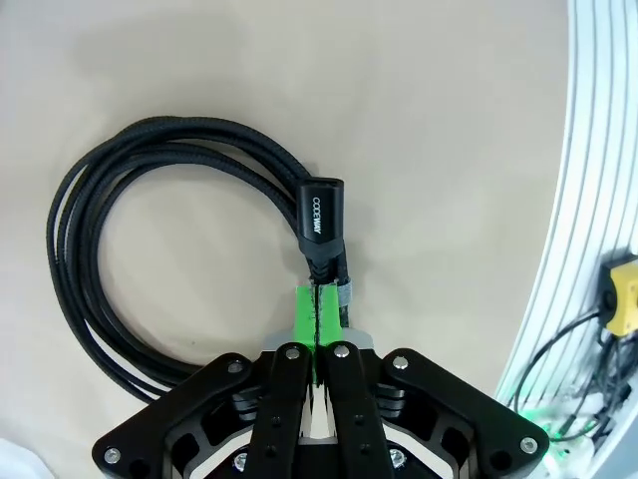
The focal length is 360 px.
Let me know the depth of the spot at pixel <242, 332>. That's 18.5 centimetres.
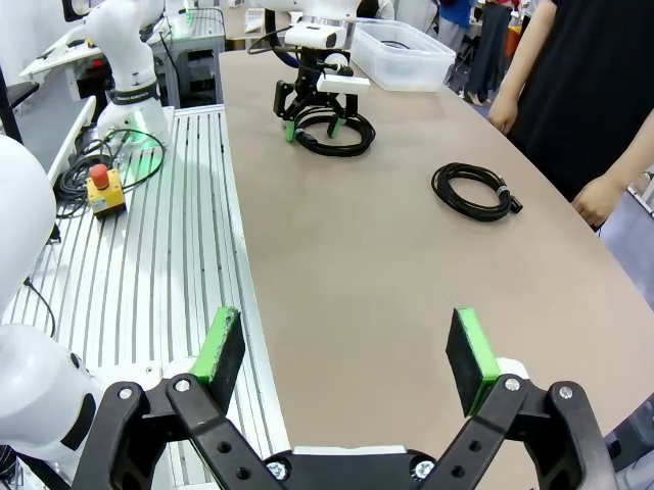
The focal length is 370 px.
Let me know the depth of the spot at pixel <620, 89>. That's 53.7 centimetres.
